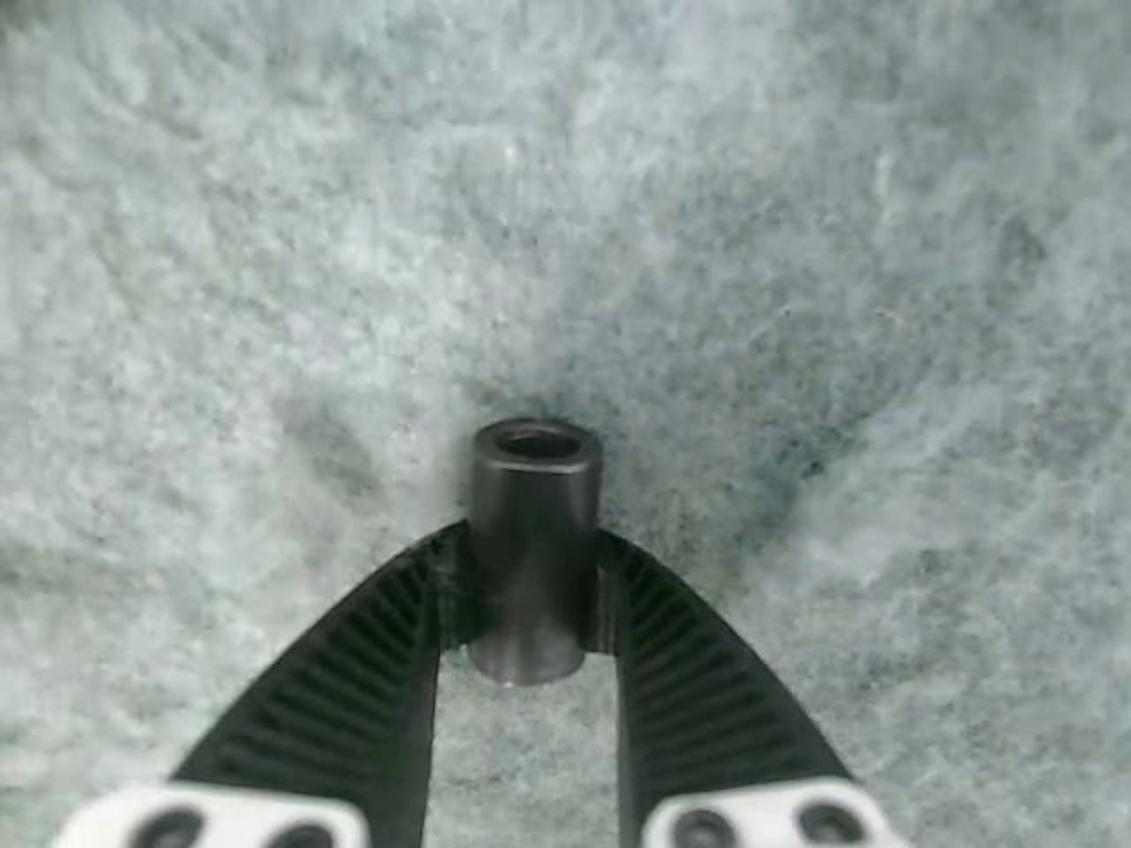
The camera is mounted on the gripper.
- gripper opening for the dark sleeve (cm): 1.6
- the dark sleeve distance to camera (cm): 10.2
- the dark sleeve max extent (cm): 3.8
